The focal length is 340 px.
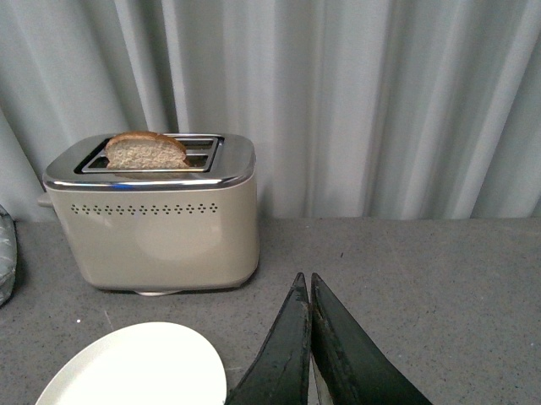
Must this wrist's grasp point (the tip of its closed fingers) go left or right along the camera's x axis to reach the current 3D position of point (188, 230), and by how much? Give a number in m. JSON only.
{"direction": "left", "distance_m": 0.107}

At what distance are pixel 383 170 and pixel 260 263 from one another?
29.7cm

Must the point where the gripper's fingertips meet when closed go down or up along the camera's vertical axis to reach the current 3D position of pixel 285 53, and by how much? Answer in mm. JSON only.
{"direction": "up", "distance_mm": 249}

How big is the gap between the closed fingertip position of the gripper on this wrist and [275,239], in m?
0.49

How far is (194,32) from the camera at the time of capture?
0.49 metres

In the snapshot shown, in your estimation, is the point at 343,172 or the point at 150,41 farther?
the point at 343,172

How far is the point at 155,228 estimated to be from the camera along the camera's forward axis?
0.40 meters

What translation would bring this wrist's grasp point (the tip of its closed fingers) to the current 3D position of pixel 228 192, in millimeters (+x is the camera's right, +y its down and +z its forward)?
(-56, -38, 285)

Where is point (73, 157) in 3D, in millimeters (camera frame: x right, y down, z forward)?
(-255, -64, 430)

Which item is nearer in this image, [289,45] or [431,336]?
[431,336]

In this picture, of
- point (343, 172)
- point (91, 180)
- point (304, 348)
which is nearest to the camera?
point (304, 348)

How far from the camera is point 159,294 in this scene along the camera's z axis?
474mm

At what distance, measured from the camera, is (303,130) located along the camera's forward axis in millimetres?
584

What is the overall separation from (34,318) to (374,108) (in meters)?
0.57

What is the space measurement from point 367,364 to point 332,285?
438 millimetres

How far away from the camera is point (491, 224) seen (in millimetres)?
625

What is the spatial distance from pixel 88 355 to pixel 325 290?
0.39 meters

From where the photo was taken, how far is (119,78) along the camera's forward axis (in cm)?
52.8

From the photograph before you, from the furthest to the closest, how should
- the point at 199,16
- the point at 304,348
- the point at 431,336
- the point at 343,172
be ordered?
the point at 343,172
the point at 199,16
the point at 431,336
the point at 304,348

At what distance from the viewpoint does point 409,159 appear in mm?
601

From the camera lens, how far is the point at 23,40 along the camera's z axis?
484 millimetres

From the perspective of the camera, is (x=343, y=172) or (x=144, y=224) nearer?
(x=144, y=224)

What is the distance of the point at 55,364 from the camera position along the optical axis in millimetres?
384

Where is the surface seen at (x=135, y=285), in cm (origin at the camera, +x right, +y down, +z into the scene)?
(-18.5, 10.8, 45.8)

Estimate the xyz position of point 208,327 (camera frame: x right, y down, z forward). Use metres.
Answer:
(-0.080, 0.155, 0.429)

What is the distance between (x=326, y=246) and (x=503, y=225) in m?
0.34

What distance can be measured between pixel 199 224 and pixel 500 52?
51.5cm
